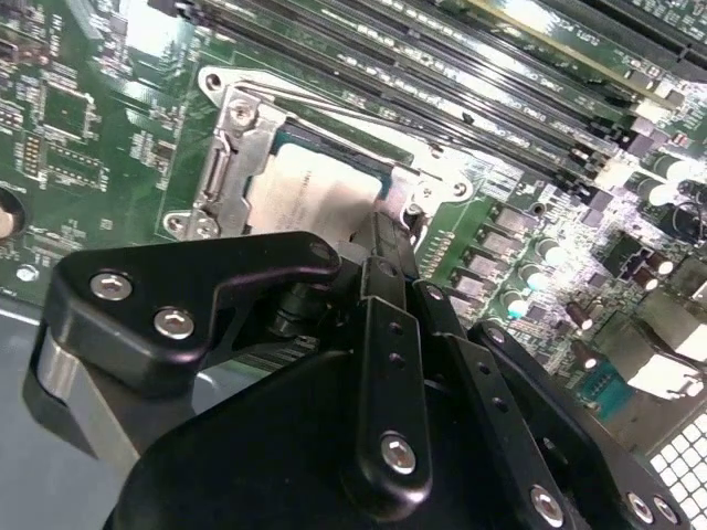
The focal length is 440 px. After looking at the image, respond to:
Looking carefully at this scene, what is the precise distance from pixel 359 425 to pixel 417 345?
0.03m

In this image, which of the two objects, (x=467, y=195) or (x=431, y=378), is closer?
(x=431, y=378)

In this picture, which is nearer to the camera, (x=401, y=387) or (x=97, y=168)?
(x=401, y=387)

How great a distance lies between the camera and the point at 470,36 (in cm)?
14.0

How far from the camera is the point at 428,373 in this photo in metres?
0.10

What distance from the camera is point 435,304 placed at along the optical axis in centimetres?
12.0

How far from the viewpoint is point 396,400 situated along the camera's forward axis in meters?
0.07

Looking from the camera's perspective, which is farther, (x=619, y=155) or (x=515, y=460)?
(x=619, y=155)

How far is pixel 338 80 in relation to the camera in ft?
0.48

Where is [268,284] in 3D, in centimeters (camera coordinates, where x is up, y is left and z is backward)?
(-0.5, 1.8, -9.6)

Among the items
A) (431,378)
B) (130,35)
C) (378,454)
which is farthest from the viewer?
(130,35)

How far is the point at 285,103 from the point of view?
0.15m

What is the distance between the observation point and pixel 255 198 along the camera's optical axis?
160 mm

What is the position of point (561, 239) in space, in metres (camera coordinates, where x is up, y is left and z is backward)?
(0.010, -0.085, -0.176)

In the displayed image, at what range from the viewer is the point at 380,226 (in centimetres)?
15.3

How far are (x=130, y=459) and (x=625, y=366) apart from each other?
184mm

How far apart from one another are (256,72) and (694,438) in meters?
0.21

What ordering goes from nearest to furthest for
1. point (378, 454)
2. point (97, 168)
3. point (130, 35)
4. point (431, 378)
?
1. point (378, 454)
2. point (431, 378)
3. point (130, 35)
4. point (97, 168)

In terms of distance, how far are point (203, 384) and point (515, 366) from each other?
0.14 metres

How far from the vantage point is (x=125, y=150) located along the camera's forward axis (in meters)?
0.16

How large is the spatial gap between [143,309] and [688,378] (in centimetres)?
19.8

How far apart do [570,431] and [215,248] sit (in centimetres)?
8.7

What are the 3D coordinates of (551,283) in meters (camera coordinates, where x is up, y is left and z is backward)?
(-0.009, -0.085, -0.185)
